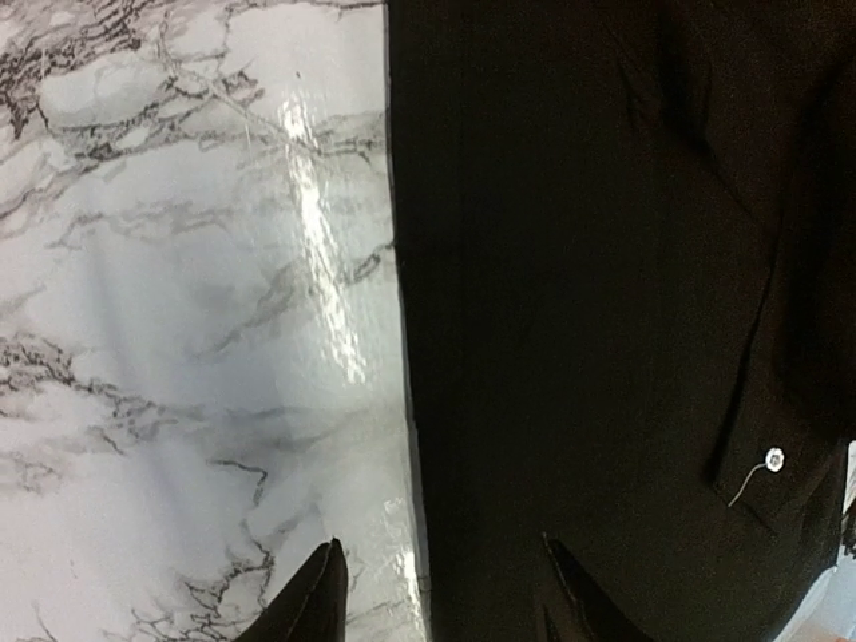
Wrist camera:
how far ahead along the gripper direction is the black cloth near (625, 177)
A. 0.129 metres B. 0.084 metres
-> B
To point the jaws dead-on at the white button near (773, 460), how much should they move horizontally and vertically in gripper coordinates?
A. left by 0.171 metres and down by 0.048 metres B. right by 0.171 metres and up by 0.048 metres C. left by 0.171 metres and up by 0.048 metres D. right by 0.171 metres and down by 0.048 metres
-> D
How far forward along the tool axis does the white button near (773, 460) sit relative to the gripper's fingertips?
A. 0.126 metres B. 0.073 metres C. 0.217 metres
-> B
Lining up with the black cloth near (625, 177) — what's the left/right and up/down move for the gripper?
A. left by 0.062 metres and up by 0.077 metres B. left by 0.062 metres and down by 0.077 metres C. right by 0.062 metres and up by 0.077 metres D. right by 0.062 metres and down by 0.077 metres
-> C
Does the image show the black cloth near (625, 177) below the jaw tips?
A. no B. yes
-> A
